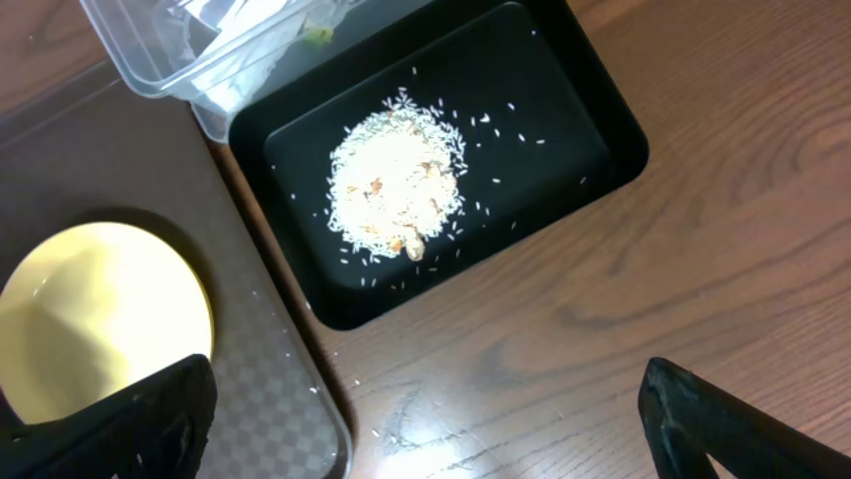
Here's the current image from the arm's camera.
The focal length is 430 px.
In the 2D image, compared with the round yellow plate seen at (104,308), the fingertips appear lower.
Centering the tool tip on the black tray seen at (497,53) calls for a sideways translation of 6 cm to the right.
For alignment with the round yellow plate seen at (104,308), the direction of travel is left.
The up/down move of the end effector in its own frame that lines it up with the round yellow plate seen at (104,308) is 13 cm down.
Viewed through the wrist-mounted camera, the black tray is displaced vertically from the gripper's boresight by 6 cm up.
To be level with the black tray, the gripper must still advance 31 cm.
